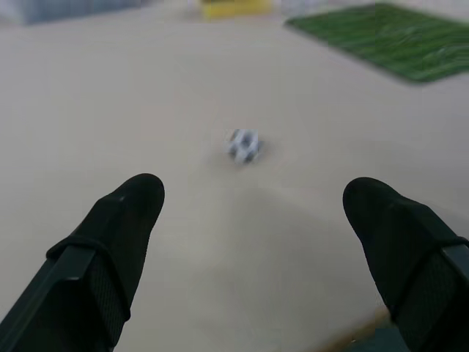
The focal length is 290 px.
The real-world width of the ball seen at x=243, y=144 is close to 0.8 inches.
